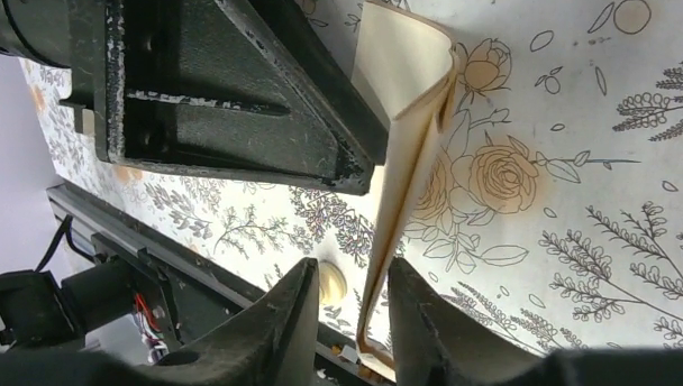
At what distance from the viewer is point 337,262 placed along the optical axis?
0.264 m

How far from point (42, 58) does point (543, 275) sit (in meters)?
0.204

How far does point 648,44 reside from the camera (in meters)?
0.128

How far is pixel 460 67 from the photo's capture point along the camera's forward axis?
0.564ft

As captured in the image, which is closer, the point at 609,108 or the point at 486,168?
the point at 609,108

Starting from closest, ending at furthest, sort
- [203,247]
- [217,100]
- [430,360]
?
1. [430,360]
2. [217,100]
3. [203,247]

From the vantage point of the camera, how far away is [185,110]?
0.164 meters

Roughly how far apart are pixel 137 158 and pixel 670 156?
159 millimetres

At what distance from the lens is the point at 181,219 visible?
1.317ft

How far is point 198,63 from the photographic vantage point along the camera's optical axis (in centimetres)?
15.9

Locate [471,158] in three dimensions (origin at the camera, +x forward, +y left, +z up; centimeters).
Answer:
(18.1, -4.9, 1.3)

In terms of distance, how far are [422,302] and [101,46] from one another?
4.67 inches

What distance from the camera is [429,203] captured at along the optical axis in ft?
0.666

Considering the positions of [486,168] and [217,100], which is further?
[486,168]

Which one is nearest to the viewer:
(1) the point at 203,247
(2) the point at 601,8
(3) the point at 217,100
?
(2) the point at 601,8

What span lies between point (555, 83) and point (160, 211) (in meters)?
0.362

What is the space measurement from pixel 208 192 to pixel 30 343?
0.246 metres

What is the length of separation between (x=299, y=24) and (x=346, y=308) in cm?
15.2

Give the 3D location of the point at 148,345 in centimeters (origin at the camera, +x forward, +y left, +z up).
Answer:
(58.9, 23.3, -18.5)

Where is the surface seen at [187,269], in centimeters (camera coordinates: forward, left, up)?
(43.4, 13.7, -6.9)

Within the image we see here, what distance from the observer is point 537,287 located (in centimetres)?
17.7

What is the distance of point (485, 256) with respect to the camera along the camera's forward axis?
0.190 metres

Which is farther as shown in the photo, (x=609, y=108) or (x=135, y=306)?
(x=135, y=306)
